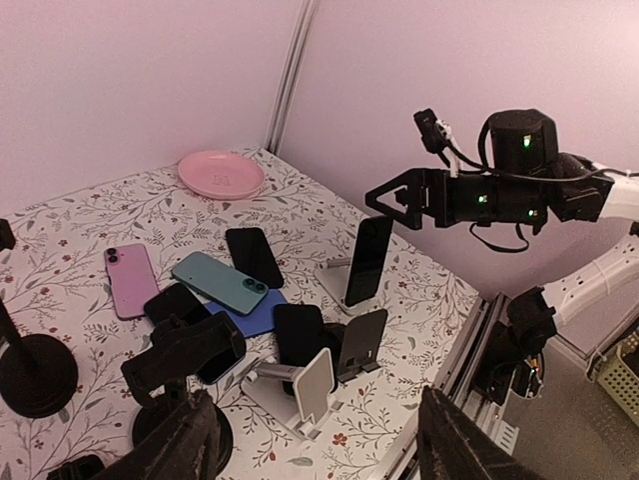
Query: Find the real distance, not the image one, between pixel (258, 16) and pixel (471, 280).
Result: Approximately 793mm.
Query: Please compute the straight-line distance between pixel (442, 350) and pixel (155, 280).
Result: About 473mm, straight-line.
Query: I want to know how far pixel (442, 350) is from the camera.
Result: Roughly 523mm from the viewpoint.
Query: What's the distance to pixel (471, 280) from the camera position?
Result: It's roughly 744mm from the lens.
